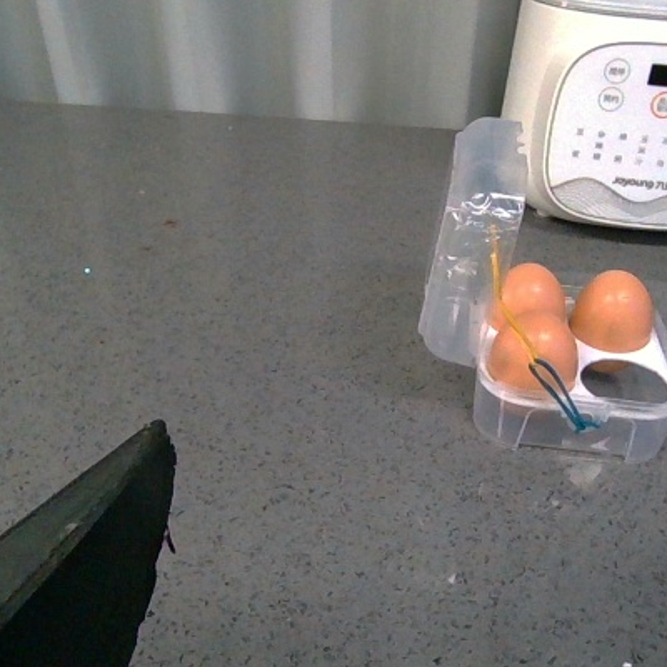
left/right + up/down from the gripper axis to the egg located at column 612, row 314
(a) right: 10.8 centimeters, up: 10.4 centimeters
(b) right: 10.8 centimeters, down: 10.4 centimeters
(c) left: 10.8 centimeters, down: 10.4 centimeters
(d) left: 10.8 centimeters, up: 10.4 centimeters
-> (b)
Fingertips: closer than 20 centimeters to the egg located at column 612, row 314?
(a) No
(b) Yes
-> (a)
